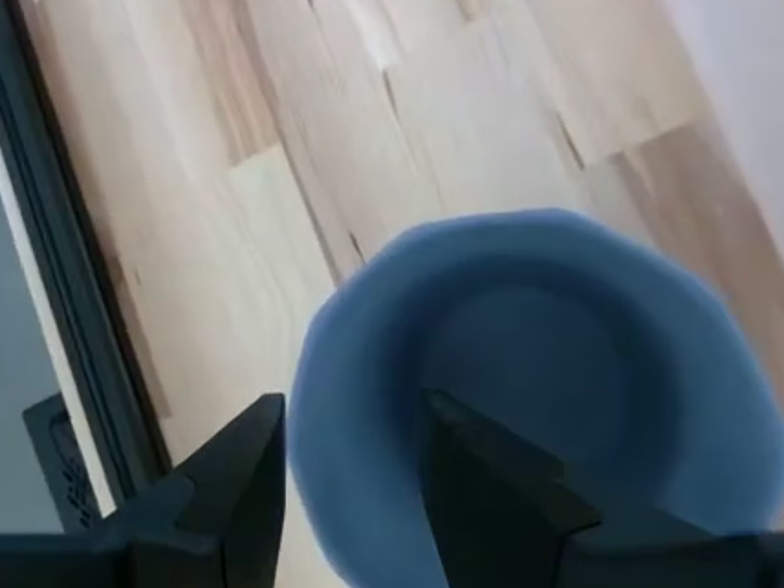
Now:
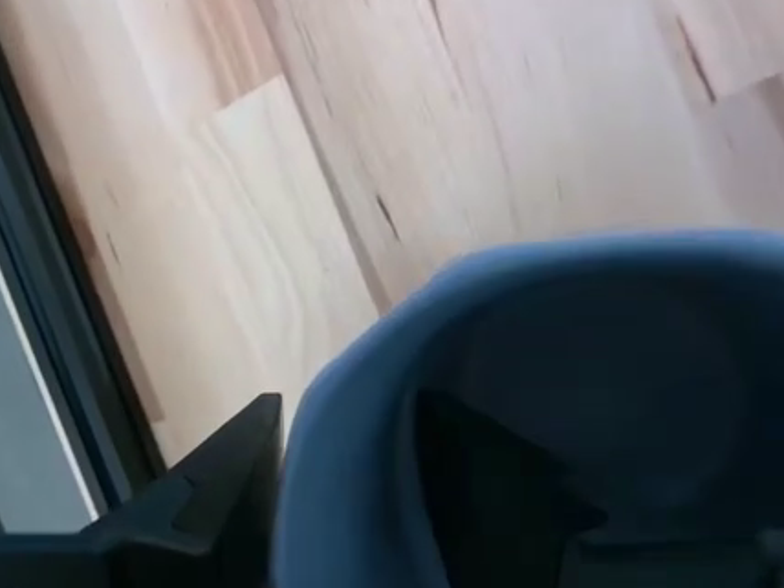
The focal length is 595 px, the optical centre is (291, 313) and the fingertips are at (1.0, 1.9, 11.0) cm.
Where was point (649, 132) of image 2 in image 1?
[541, 189]
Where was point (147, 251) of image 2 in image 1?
[166, 278]
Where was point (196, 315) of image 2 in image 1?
[205, 329]
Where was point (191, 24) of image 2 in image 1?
[212, 107]
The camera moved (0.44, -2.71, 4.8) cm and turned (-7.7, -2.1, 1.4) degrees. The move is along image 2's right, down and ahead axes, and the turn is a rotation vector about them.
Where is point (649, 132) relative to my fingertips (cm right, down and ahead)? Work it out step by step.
Match in image 1: (541, 189)
Lens distortion: small
Corrected for the turn = (541, 189) rotated by (7.7, 2.1, -1.4) degrees = (573, 93)
Disparity in x = 573 - 649 = -76 px
Pixels from centre = 573 - 291 = 282 px
Depth = (focal length * move right - pixels from centre * move ahead) / disparity = (595 * 0.44 - 282 * 4.8) / (-76) = (261.8 - 1353.6) / (-76) = -1091.8 / (-76) = 14.4 cm
Right of the camera = (x - centre x) * depth / focal length = (649 - 291) * 14.4 / 595 = 8.7 cm
Down from the camera = (y - centre y) * depth / focal length = (132 - 313) * 14.4 / 595 = -4.4 cm
Offset = (right, down, depth) - fingertips = (8.7, -4.4, 14.4) - (1.0, 1.9, 11.0) = (7.7, -6.3, 3.4) cm
Would closing now pinch that exact spot? no
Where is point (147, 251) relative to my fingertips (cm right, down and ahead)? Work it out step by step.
Match in image 1: (166, 278)
Lens distortion: small
Corrected for the turn = (166, 278) rotated by (7.7, 2.1, -1.4) degrees = (185, 200)
Disparity in y = 200 - 251 = -51 px
Pixels from centre = 200 - 313 = -113 px
Depth = (focal length * move down - pixels from centre * move ahead) / disparity = (595 * (-2.71) - (-113) * 4.8) / (-51) = (-1612.45 - (-542.4)) / (-51) = -1070.05 / (-51) = 21.0 cm
Right of the camera = (x - centre x) * depth / focal length = (147 - 291) * 21.0 / 595 = -5.1 cm
Down from the camera = (y - centre y) * depth / focal length = (251 - 313) * 21.0 / 595 = -2.2 cm
Offset = (right, down, depth) - fingertips = (-5.1, -2.2, 21.0) - (1.0, 1.9, 11.0) = (-6.1, -4.1, 10.0) cm
Would closing now pinch that exact spot? no
